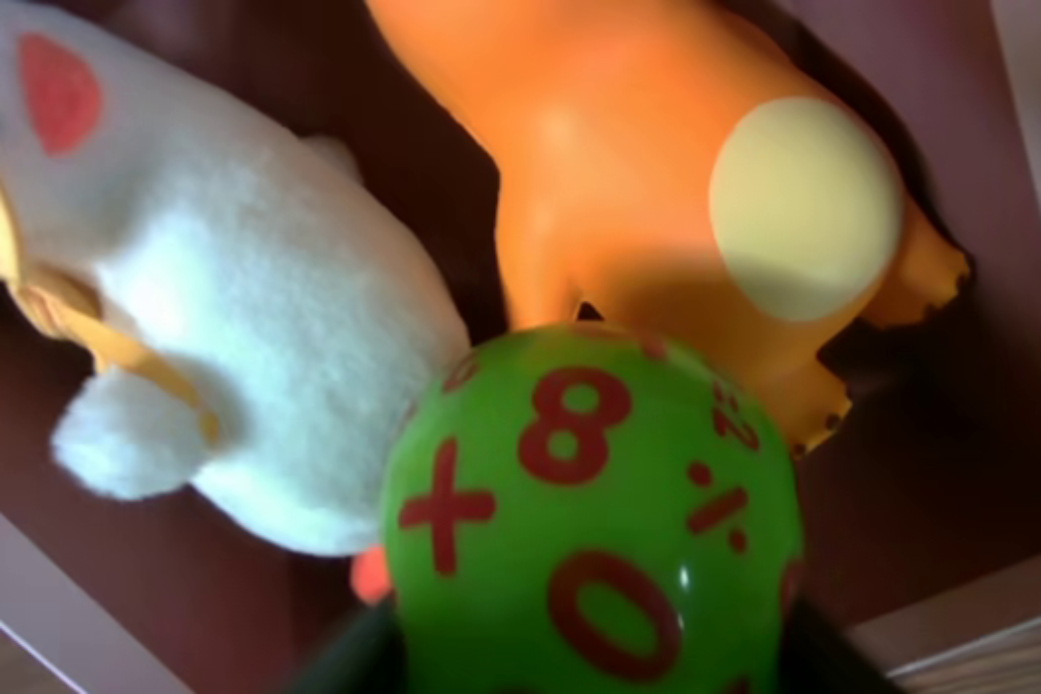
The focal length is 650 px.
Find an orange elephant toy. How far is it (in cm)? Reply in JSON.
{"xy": [710, 215], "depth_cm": 11.0}
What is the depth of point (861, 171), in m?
0.111
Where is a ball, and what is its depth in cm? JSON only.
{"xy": [591, 518], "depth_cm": 6.9}
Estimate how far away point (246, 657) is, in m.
0.152
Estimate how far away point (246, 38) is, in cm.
15.8
